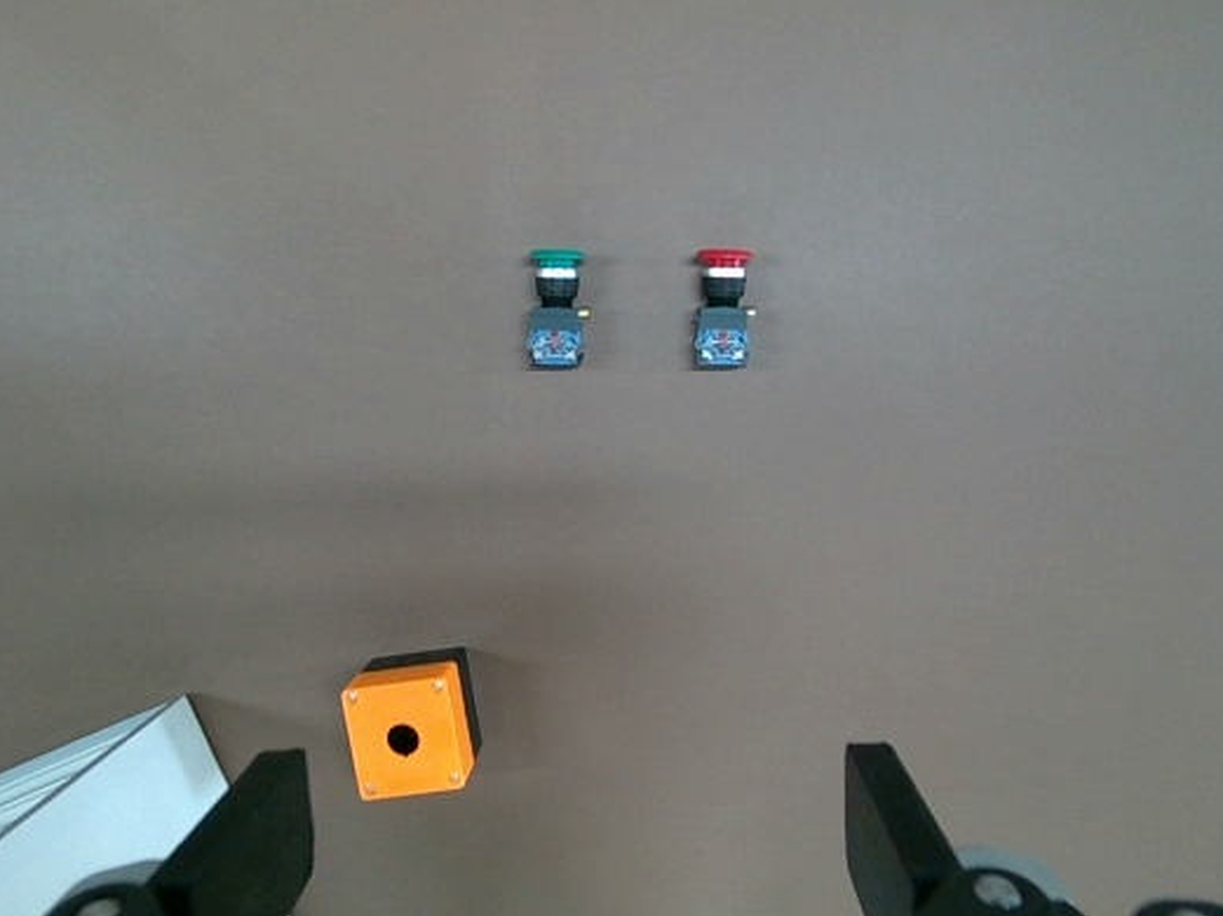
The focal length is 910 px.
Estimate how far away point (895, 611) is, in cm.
64.8
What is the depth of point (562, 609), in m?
0.654
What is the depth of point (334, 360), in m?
0.639
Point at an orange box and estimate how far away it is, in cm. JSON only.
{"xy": [407, 710], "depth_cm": 60.2}
